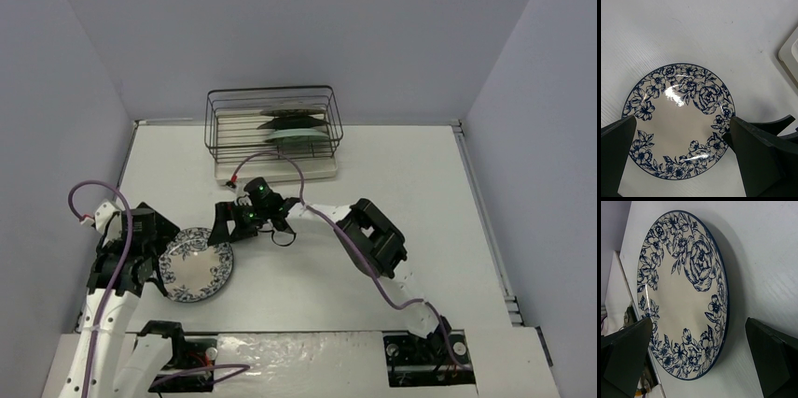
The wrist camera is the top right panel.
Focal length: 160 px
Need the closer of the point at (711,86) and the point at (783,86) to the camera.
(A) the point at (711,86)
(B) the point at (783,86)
A
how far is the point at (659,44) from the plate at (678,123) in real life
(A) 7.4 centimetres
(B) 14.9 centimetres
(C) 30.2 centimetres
B
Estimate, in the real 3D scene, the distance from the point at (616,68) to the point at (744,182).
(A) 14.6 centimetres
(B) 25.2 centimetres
B
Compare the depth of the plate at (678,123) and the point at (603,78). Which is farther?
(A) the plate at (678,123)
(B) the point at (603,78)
A
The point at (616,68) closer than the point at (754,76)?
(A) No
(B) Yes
B
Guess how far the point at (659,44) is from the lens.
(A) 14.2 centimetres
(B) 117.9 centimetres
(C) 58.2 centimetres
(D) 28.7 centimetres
D
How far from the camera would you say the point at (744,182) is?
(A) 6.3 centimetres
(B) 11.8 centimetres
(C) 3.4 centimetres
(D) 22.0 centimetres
B
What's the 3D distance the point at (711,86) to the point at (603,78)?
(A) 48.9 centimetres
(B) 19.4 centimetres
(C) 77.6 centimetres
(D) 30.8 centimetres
B
